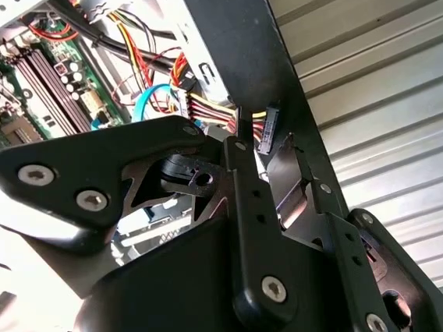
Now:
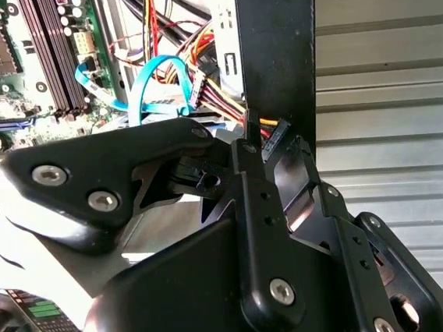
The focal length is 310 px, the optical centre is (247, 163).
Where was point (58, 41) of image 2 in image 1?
[71, 107]
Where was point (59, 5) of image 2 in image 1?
[61, 75]
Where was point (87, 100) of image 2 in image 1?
hidden
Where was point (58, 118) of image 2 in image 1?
hidden
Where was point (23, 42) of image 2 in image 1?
[44, 118]
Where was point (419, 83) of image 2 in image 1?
[419, 25]
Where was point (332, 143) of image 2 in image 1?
[350, 115]
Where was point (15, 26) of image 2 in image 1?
[34, 107]
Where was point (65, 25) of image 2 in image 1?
[72, 91]
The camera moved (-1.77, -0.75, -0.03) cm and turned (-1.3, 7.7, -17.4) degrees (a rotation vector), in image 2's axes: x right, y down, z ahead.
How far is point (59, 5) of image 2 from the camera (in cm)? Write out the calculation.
In image 1: (61, 75)
Lens distortion: small
Corrected for the turn = (61, 75) rotated by (1.3, -7.7, 17.4) degrees = (39, -5)
Shift in x = 39 − 59 = -20 px
Pixels from centre = 39 − 247 = -208 px
Depth = (focal length × move right − pixels from centre × move ahead) / shift = (310 × (-1.77) − (-208) × (-0.03)) / (-20) = (-548.7 − 6.24) / (-20) = -554.94 / (-20) = 27.7 cm
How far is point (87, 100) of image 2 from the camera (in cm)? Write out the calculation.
In image 1: hidden, so can't triangulate
Depth ≈ 31.8 cm
